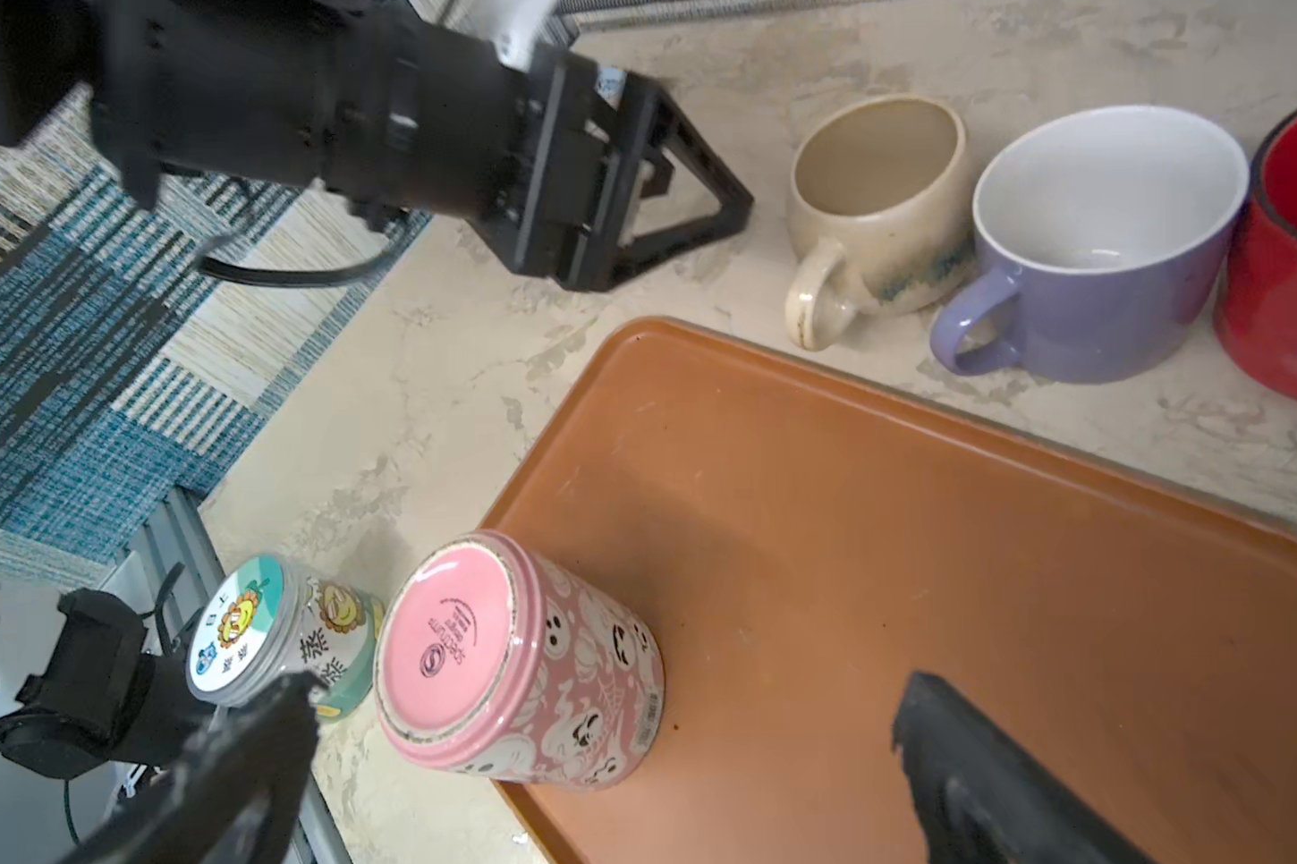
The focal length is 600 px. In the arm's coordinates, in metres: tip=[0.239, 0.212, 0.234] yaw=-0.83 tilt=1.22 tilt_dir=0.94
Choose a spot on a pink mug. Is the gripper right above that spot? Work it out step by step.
Pink mug: pixel (520, 675)
Going straight down, the gripper lands at: (856, 834)
Gap right in the picture ≈ -0.087 m
Gap up in the picture ≈ 0.041 m
Picture right, in the arm's axes = (cos(yaw), sin(yaw)) = (cos(-0.83), sin(-0.83)) = (0.675, -0.738)
Picture up, in the arm's axes = (-sin(yaw), cos(yaw)) = (0.738, 0.675)
Move = gap right × picture right + gap up × picture up = -0.087 × (0.675, -0.738) + 0.041 × (0.738, 0.675) = (-0.028, 0.092) m
Target = tip + move = (0.239, 0.212) + (-0.028, 0.092) = (0.211, 0.304) m
Distance to move = √((-0.028)² + 0.092²) = 0.096 m
Lined up (within 0.02 m)? 0.096 ≥ 0.02, so no
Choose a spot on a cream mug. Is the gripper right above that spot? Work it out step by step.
Cream mug: pixel (871, 146)
Going straight down, the gripper lands at: (856, 834)
Gap right in the picture ≈ 0.098 m
Gap up in the picture ≈ 0.291 m
Picture right, in the arm's axes = (cos(yaw), sin(yaw)) = (cos(-0.83), sin(-0.83)) = (0.675, -0.738)
Picture up, in the arm's axes = (-sin(yaw), cos(yaw)) = (0.738, 0.675)
Move = gap right × picture right + gap up × picture up = 0.098 × (0.675, -0.738) + 0.291 × (0.738, 0.675) = (0.281, 0.124) m
Target = tip + move = (0.239, 0.212) + (0.281, 0.124) = (0.520, 0.336) m
Distance to move = √(0.281² + 0.124²) = 0.307 m
Lined up (within 0.02 m)? 0.307 ≥ 0.02, so no
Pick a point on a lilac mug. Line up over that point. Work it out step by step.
Lilac mug: pixel (1110, 198)
Going straight down, the gripper lands at: (856, 834)
Gap right in the picture ≈ 0.181 m
Gap up in the picture ≈ 0.216 m
Picture right, in the arm's axes = (cos(yaw), sin(yaw)) = (cos(-0.83), sin(-0.83)) = (0.675, -0.738)
Picture up, in the arm's axes = (-sin(yaw), cos(yaw)) = (0.738, 0.675)
Move = gap right × picture right + gap up × picture up = 0.181 × (0.675, -0.738) + 0.216 × (0.738, 0.675) = (0.282, 0.012) m
Target = tip + move = (0.239, 0.212) + (0.282, 0.012) = (0.521, 0.224) m
Distance to move = √(0.282² + 0.012²) = 0.282 m
Already lined up (within 0.02 m)? 0.282 ≥ 0.02, so no
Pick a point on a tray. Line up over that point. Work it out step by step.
Tray: pixel (835, 537)
Going straight down, the gripper lands at: (856, 834)
Gap right in the picture ≈ 0.020 m (measured parallel to the ground, though from here the point appears left of the landing spot)
Gap up in the picture ≈ 0.113 m
Picture right, in the arm's axes = (cos(yaw), sin(yaw)) = (cos(-0.83), sin(-0.83)) = (0.675, -0.738)
Picture up, in the arm's axes = (-sin(yaw), cos(yaw)) = (0.738, 0.675)
Move = gap right × picture right + gap up × picture up = 0.020 × (0.675, -0.738) + 0.113 × (0.738, 0.675) = (0.097, 0.062) m
Target = tip + move = (0.239, 0.212) + (0.097, 0.062) = (0.336, 0.274) m
Distance to move = √(0.097² + 0.062²) = 0.115 m
Already lined up (within 0.02 m)? 0.115 ≥ 0.02, so no
